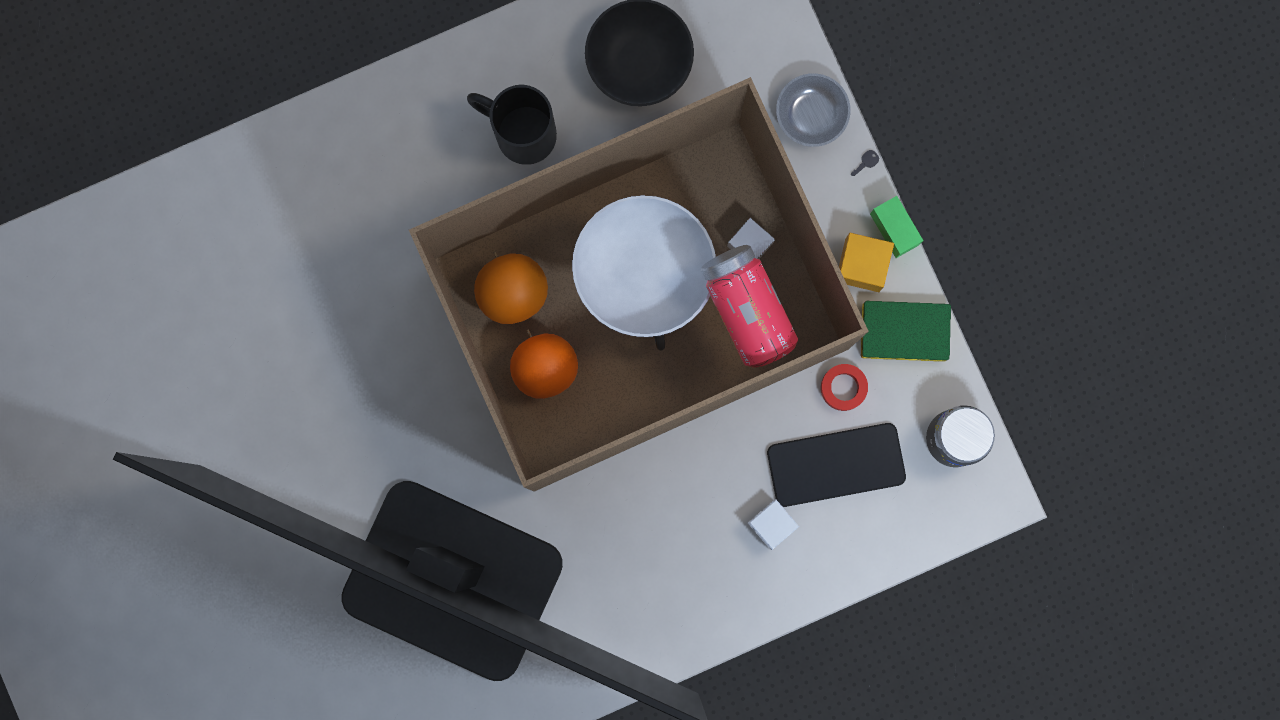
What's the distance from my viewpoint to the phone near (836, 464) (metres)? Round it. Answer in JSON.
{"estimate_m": 2.4}
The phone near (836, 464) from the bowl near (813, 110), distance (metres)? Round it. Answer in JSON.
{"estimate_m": 0.4}
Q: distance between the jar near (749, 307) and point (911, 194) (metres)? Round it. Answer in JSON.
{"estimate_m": 1.1}
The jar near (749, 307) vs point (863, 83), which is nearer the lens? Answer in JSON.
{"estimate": "jar near (749, 307)"}
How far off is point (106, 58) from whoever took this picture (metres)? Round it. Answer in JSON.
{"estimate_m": 3.3}
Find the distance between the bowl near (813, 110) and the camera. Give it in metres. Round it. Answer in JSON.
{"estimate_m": 2.5}
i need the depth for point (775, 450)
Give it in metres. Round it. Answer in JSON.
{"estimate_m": 2.4}
